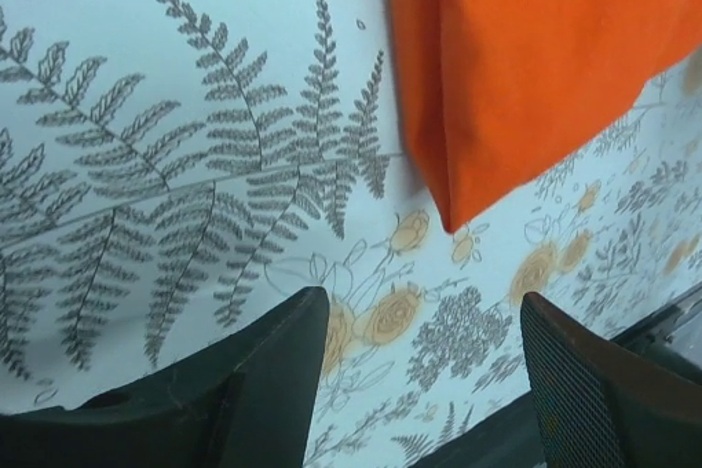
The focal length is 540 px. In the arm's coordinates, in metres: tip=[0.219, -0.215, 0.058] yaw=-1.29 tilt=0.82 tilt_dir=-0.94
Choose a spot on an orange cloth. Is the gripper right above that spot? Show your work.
Orange cloth: at (537, 11)
Spot straight below the gripper: (325, 236)
Error right in the picture ≈ 0.063 m
Error up in the picture ≈ 0.064 m
Picture right, in the arm's axes = (cos(yaw), sin(yaw)) = (cos(-1.29), sin(-1.29)) = (0.277, -0.961)
Picture up, in the arm's axes = (-sin(yaw), cos(yaw)) = (0.961, 0.277)
Move = error right * picture right + error up * picture up = 0.063 * (0.277, -0.961) + 0.064 * (0.961, 0.277) = (0.079, -0.043) m
New position = tip + move = (0.219, -0.215) + (0.079, -0.043) = (0.298, -0.258) m
Length of the move = sqrt(0.079^2 + (-0.043)^2) = 0.090 m
Lined up (within 0.02 m)? 0.090 >= 0.02, so no
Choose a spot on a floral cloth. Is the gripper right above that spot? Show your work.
Floral cloth: at (201, 163)
Spot straight below the gripper: (325, 236)
Error right in the picture ≈ -0.032 m
Error up in the picture ≈ 0.038 m
Picture right, in the arm's axes = (cos(yaw), sin(yaw)) = (cos(-1.29), sin(-1.29)) = (0.277, -0.961)
Picture up, in the arm's axes = (-sin(yaw), cos(yaw)) = (0.961, 0.277)
Move = error right * picture right + error up * picture up = -0.032 * (0.277, -0.961) + 0.038 * (0.961, 0.277) = (0.028, 0.041) m
New position = tip + move = (0.219, -0.215) + (0.028, 0.041) = (0.247, -0.174) m
Length of the move = sqrt(0.028^2 + 0.041^2) = 0.050 m
Lined up (within 0.02 m)? 0.050 >= 0.02, so no
